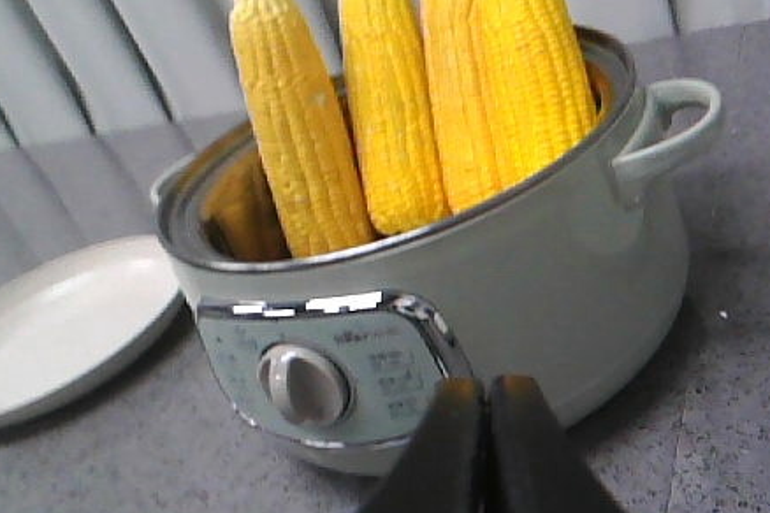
the pot at pixel x=554, y=281 side relative to gripper (left/right): right
the pot at pixel x=554, y=281 camera range: 343mm
